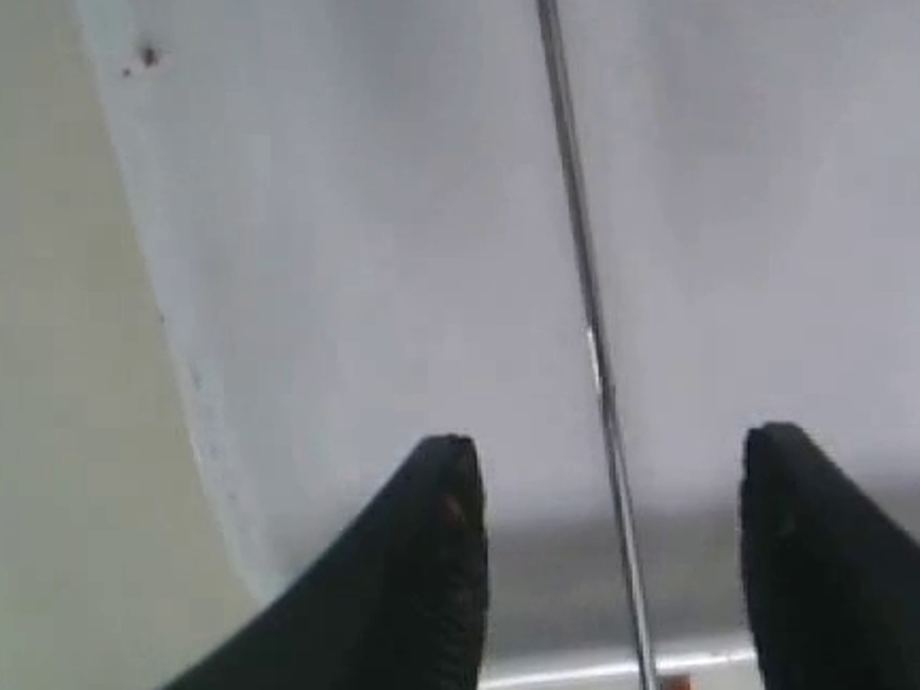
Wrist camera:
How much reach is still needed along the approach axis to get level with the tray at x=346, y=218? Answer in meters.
0.030

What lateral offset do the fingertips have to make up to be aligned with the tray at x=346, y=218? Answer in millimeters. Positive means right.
-34

